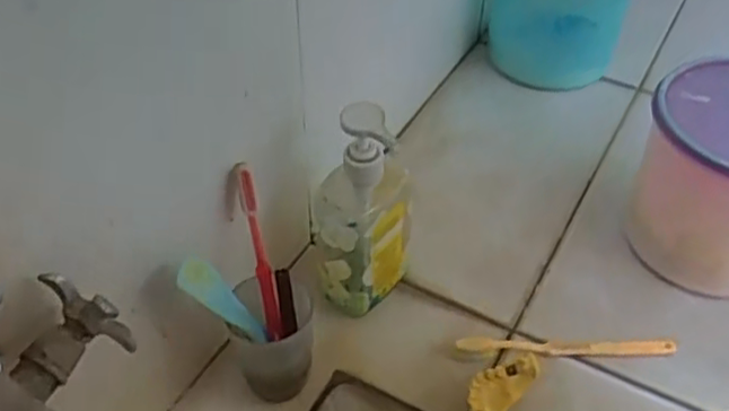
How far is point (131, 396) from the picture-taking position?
1.854 ft

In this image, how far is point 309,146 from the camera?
0.653 m

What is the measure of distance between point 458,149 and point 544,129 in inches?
4.58

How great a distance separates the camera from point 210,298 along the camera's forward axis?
512mm

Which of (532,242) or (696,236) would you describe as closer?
(696,236)

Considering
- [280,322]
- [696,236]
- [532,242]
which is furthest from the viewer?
[532,242]

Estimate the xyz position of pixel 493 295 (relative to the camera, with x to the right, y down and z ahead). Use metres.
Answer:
(0.115, 0.080, 0.665)

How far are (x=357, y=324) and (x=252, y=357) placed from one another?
0.444ft

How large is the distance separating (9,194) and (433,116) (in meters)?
0.532

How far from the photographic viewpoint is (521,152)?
0.814 m

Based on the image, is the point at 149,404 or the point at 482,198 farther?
the point at 482,198

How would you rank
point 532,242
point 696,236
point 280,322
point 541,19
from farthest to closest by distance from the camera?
point 541,19
point 532,242
point 696,236
point 280,322

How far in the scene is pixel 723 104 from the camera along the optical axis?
0.611 m

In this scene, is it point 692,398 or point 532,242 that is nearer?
point 692,398

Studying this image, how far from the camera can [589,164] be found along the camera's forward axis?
0.795 metres

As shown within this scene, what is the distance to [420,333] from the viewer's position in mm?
643

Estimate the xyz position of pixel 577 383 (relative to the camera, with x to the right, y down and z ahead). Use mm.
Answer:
(176, 147, 619)

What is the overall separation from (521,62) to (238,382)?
516 millimetres

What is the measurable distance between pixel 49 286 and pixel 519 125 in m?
0.579

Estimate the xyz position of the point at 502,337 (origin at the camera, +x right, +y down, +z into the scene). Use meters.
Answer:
(0.118, 0.112, 0.637)

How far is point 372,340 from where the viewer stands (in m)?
0.637

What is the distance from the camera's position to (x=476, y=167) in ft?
2.569

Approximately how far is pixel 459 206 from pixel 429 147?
0.298ft
